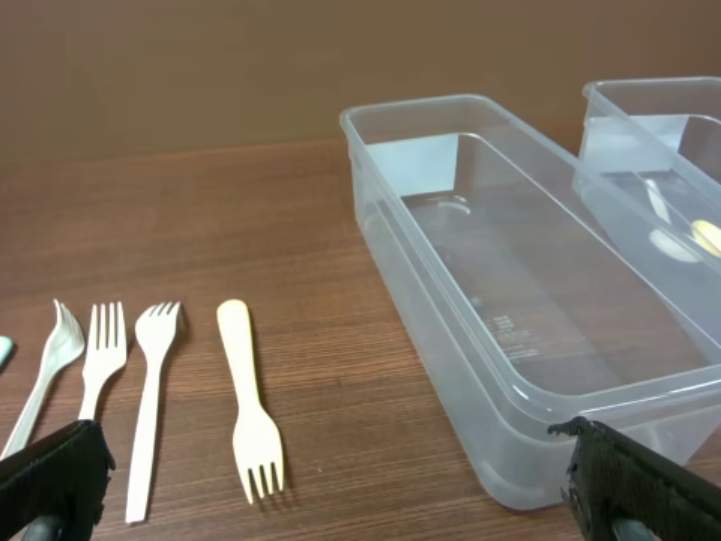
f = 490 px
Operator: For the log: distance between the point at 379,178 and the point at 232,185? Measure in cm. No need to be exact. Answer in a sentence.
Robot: The vector from the point at 379,178 to the point at 232,185 has a length of 25 cm.
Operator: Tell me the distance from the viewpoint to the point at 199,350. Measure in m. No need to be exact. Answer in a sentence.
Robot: The point at 199,350 lies at roughly 0.33 m from the camera.
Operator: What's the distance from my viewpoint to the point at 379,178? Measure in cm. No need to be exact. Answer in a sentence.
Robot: In this image, the depth of the point at 379,178 is roughly 31 cm.
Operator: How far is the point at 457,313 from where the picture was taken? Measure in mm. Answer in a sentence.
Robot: The distance between the lens and the point at 457,313 is 212 mm.
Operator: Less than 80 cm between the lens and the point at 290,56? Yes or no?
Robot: Yes.
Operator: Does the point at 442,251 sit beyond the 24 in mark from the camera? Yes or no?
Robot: No.
